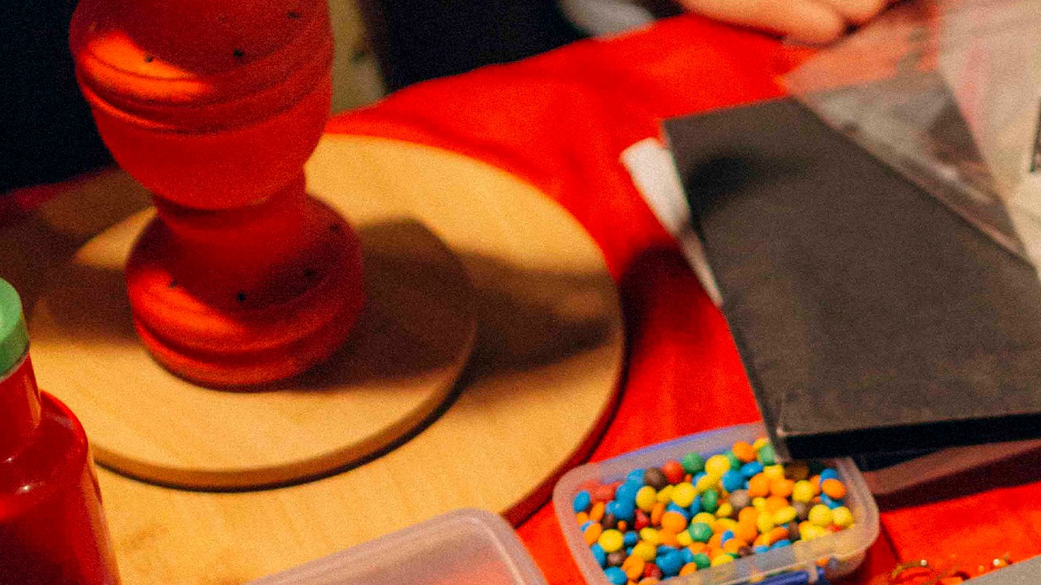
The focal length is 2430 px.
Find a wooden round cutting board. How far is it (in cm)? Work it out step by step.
Pixel: (432, 465)
Endpoints: (100, 472), (612, 286)
Size in pixels = sqrt((612 - 100)^2 + (472 - 286)^2) = 545 px
Actual size ≈ 20.7 cm
Distance = focal length * actual size / size in pixels = 2430 * 20.7 / 545 = 92.3 cm
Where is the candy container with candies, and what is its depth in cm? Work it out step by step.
Pixel: (707, 520)
Endpoints: (567, 535), (874, 504)
Size in pixels = sqrt((874 - 567)^2 + (535 - 504)^2) = 309 px
Actual size ≈ 11.0 cm
Distance = focal length * actual size / size in pixels = 2430 * 11.0 / 309 = 86.5 cm
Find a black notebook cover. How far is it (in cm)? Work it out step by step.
Pixel: (868, 295)
Endpoints: (666, 125), (1034, 434)
Size in pixels = sqrt((1034 - 666)^2 + (434 - 125)^2) = 481 px
Actual size ≈ 18.5 cm
Distance = focal length * actual size / size in pixels = 2430 * 18.5 / 481 = 93.5 cm
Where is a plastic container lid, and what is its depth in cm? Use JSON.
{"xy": [436, 578], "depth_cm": 86.0}
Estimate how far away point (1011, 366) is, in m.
0.91
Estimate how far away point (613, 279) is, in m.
0.97
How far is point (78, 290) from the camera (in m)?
0.94
